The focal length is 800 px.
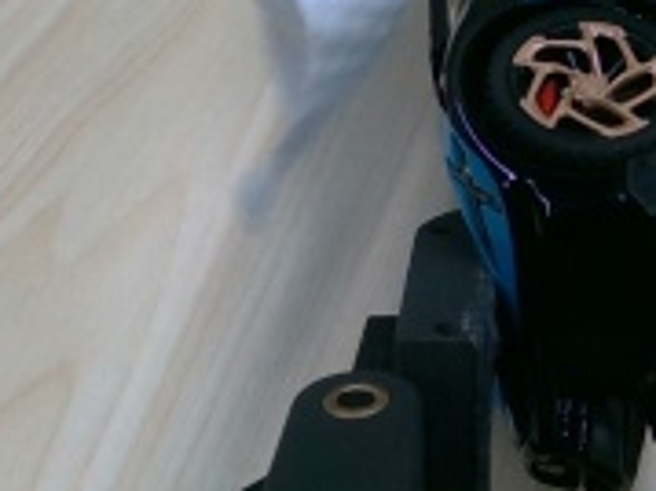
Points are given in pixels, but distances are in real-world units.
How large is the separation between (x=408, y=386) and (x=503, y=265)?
0.062 feet

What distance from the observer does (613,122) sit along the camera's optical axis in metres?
0.07

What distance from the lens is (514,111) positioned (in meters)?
0.07

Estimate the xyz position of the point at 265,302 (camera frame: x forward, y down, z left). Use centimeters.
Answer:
(15.1, 1.0, 1.0)

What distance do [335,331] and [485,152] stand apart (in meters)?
0.08

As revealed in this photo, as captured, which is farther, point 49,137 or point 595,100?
point 49,137

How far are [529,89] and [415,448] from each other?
0.03m

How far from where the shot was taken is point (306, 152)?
168 mm

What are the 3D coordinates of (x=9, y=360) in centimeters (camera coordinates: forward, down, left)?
(15.6, 2.0, 5.5)

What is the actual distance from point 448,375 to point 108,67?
145 mm

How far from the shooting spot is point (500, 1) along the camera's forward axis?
7.5 cm

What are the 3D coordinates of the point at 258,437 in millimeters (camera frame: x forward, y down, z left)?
(137, 32, 11)

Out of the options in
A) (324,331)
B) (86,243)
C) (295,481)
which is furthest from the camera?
(86,243)

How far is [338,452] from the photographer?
0.209ft

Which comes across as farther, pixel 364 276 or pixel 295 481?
pixel 364 276

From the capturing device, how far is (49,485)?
142 millimetres

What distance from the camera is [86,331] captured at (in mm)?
156

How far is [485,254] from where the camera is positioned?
85 millimetres

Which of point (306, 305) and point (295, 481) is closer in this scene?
point (295, 481)

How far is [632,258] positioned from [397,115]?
3.79 inches

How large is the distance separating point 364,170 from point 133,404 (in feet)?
0.20

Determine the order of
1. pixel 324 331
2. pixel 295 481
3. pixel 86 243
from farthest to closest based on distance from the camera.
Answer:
pixel 86 243, pixel 324 331, pixel 295 481

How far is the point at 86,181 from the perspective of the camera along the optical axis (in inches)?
6.93
